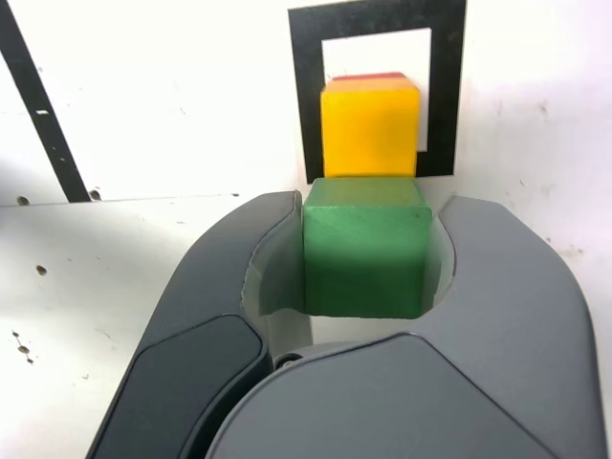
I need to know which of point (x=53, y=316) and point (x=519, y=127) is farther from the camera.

point (x=53, y=316)

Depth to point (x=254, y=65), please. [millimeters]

227

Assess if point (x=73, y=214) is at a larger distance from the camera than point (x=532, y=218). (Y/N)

Y

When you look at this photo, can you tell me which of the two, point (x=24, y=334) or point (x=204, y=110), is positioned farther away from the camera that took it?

point (x=24, y=334)

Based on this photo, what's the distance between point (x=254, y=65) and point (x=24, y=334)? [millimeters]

353

